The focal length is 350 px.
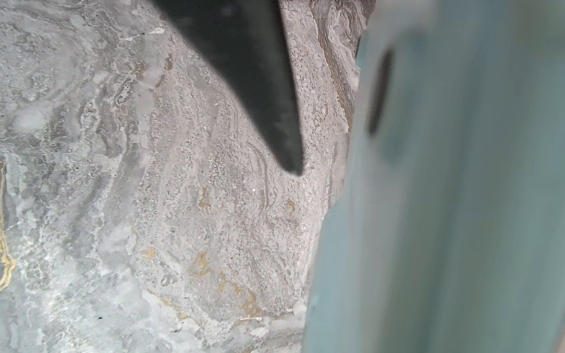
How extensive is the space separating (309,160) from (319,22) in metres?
0.110

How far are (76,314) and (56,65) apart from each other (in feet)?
0.498

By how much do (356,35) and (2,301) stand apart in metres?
0.295

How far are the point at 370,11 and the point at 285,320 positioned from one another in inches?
9.67

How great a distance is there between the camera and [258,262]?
25.8 centimetres

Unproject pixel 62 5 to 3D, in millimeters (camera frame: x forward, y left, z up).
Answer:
(271, 146, 109)

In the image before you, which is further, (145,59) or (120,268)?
(145,59)

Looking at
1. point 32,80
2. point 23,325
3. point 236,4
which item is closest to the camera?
point 236,4

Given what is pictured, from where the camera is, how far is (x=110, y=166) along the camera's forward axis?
25.8 cm

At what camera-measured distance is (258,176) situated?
26.7 cm

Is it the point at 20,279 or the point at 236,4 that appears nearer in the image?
the point at 236,4

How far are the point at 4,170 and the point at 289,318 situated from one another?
0.201 m

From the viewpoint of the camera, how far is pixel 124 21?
274 millimetres

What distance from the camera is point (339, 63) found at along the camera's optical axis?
0.944ft

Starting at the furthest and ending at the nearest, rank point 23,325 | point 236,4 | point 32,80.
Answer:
point 32,80
point 23,325
point 236,4

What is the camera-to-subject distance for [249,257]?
0.848 ft

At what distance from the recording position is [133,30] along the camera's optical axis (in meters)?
0.273

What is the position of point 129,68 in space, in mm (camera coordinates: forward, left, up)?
(269, 103, 71)

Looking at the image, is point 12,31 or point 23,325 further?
point 12,31

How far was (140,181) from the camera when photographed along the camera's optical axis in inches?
10.19

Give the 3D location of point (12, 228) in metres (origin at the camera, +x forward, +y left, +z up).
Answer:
(0.248, 0.161, -0.030)

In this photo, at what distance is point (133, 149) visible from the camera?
262 millimetres

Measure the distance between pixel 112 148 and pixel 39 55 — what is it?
2.88 inches
